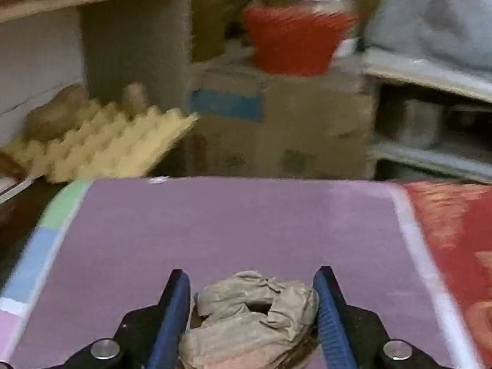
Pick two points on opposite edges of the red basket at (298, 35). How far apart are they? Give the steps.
True size: about 18.6 cm
Opposite edges: (247, 37), (340, 43)
Apparent size = sqrt((340 - 247)^2 + (43 - 37)^2) = 93 px
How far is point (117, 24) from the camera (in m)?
0.688
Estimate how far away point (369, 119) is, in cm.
62.5
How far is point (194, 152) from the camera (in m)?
0.800
